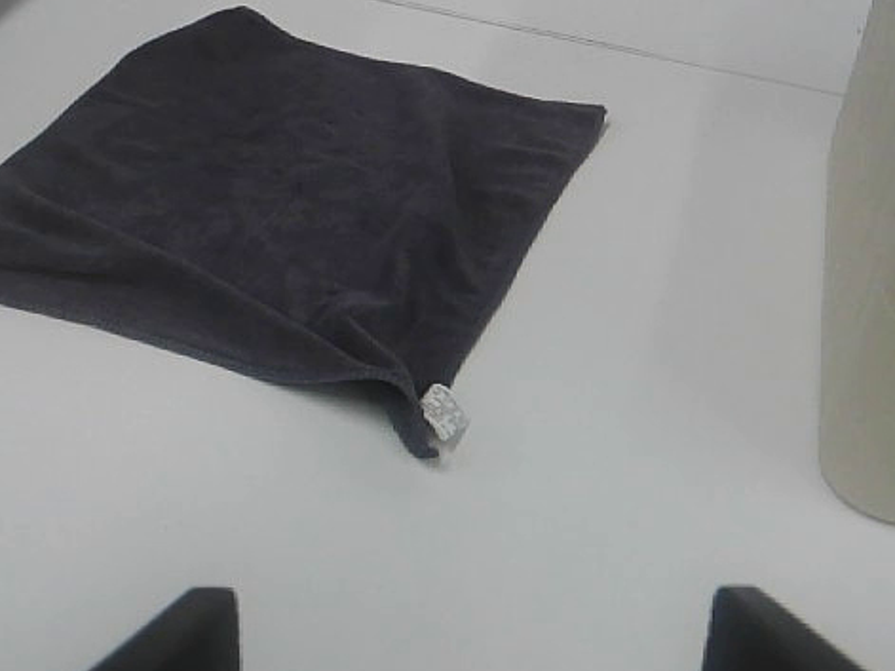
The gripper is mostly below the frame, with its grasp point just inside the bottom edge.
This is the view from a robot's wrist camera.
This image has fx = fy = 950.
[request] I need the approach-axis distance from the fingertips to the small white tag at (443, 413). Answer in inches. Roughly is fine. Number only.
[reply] 13
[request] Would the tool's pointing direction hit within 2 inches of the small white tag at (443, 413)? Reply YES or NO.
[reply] NO.
